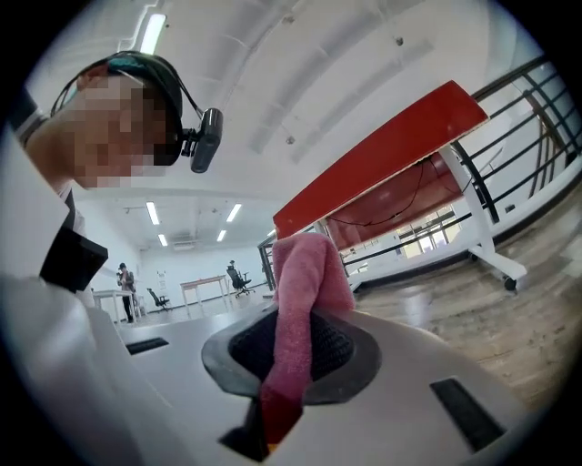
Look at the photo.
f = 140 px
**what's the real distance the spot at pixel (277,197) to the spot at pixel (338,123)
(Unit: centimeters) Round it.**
It comes to 275cm.

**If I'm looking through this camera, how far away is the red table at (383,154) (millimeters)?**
The depth is 418mm.

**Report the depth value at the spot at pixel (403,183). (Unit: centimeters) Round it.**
Depth: 78cm.

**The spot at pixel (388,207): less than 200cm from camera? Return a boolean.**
true

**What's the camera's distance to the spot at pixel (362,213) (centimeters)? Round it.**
Somewhere near 105cm.

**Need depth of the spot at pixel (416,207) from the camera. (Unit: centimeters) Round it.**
Approximately 73cm.

